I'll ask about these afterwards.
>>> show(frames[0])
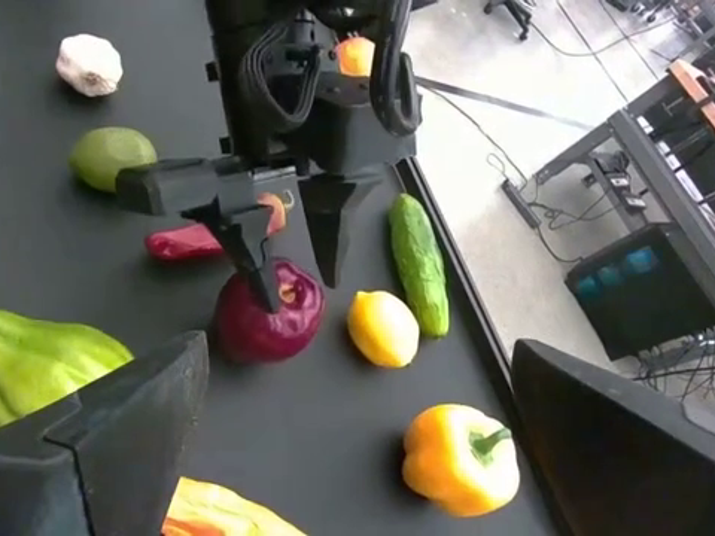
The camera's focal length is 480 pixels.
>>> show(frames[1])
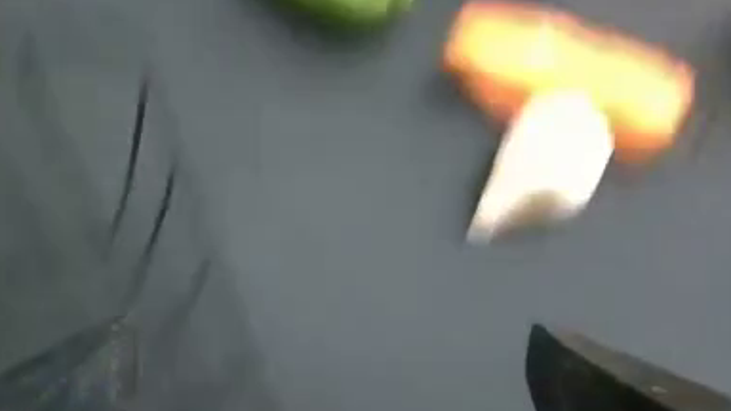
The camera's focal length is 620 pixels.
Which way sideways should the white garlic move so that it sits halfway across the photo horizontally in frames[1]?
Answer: left
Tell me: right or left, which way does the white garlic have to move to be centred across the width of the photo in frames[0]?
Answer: right
